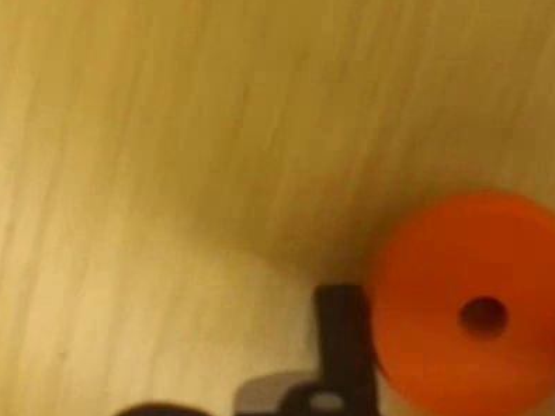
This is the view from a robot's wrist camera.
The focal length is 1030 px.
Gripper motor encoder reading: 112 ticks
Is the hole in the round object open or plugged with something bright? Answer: The hole looks open and dark.
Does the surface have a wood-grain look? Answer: Yes, it has a streaky wood-grain look.
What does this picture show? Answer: A blurry close view of a pale wood-grain surface, with a round orange object with a hole in it and some black parts along the bottom edge.
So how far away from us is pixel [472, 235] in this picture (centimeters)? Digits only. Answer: 15.2
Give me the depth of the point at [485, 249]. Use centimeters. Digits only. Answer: 15.3
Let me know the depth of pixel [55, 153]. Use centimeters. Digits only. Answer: 16.6
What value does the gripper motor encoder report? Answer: The gripper motor encoder reports 112 ticks.
